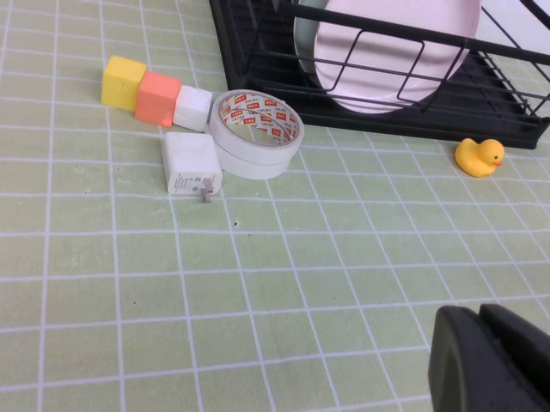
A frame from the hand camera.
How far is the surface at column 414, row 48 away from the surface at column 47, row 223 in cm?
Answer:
42.5 centimetres
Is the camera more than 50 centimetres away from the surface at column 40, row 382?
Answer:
no
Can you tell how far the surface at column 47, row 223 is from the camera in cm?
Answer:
39.6 centimetres
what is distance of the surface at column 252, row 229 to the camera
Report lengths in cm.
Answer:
45.1 centimetres
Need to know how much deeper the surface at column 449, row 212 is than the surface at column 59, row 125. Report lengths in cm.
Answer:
7.9 centimetres
